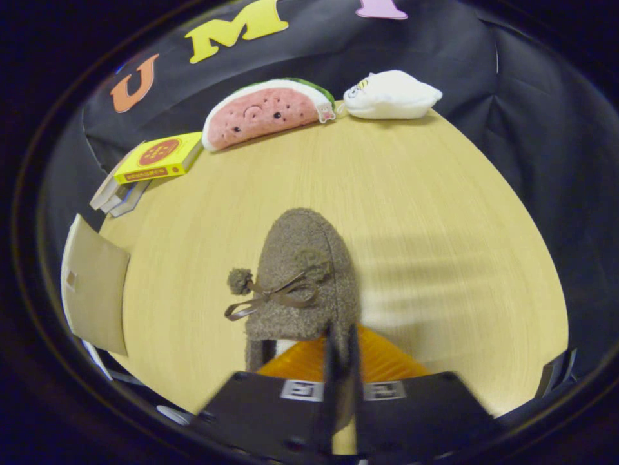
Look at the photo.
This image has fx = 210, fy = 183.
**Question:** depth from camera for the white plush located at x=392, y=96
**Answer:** Approx. 27.2 cm.

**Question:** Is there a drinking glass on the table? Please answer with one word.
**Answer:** No

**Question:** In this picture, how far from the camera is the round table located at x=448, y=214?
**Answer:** Approx. 19.5 cm.

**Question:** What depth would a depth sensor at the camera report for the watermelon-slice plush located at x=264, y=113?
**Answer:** Approx. 34.3 cm.

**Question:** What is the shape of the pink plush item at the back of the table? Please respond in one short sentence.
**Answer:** It is shaped like a slice of watermelon.

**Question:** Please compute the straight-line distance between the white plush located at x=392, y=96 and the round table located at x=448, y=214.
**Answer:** Approx. 27.1 cm.

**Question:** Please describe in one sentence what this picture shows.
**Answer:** A wide-angle view shows a robotic gripper positioned at a brown fuzzy slipper with a bow on a light wooden table, with plush items and a yellow box towards the back and colourful letters on a dark backdrop.

